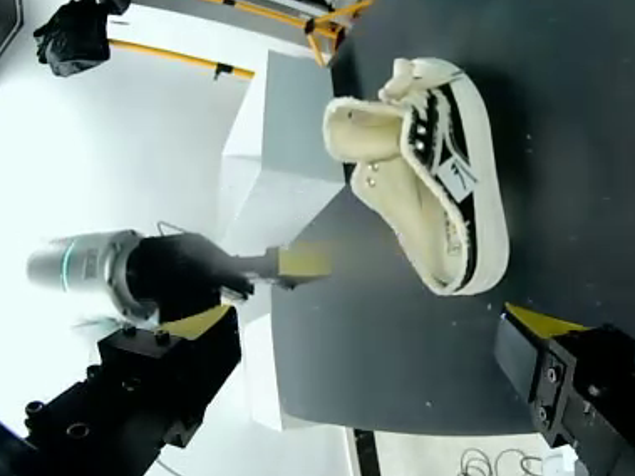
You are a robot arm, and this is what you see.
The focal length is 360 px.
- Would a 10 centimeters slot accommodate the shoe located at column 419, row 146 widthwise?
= Nope
